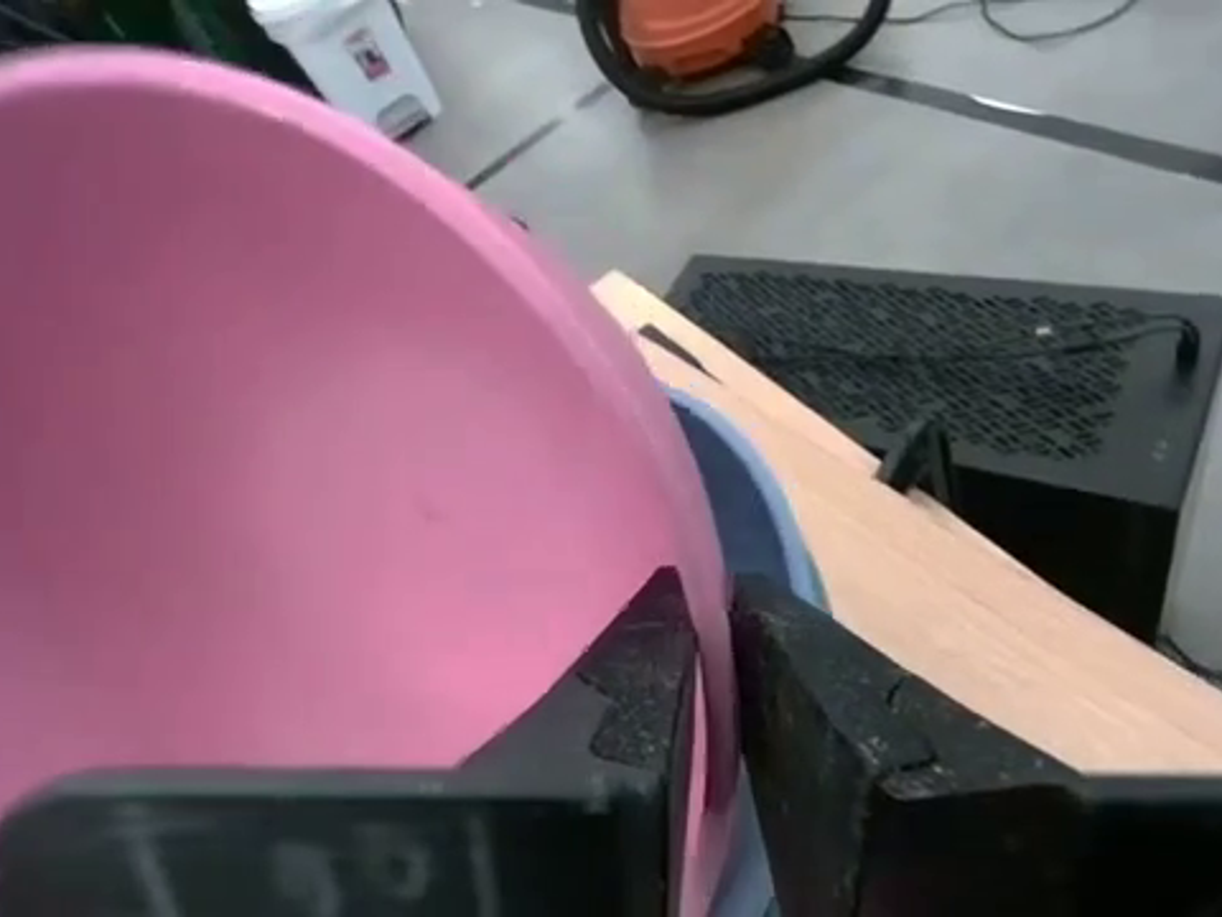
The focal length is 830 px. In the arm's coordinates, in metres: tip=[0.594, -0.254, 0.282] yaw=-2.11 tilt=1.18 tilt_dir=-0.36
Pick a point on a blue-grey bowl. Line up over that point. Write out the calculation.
Blue-grey bowl: at (744, 510)
Spot straight below the gripper: (717, 603)
Offset right in the image ≈ -0.006 m (measured in the arm's xy plane; from this camera angle, the point appears right of the landing spot)
Offset up in the image ≈ 0.058 m
Image right, in the arm's axes = (cos(yaw), sin(yaw)) = (cos(-2.11), sin(-2.11)) = (-0.513, -0.858)
Image up, in the arm's axes = (-sin(yaw), cos(yaw)) = (0.858, -0.513)
Move = offset right * image right + offset up * image up = -0.006 * (-0.513, -0.858) + 0.058 * (0.858, -0.513) = (0.053, -0.025) m
New position = tip + move = (0.594, -0.254) + (0.053, -0.025) = (0.647, -0.279) m
Length of the move = sqrt(0.053^2 + (-0.025)^2) = 0.059 m
Lined up before the move (within 0.02 m)? 0.059 >= 0.02, so no
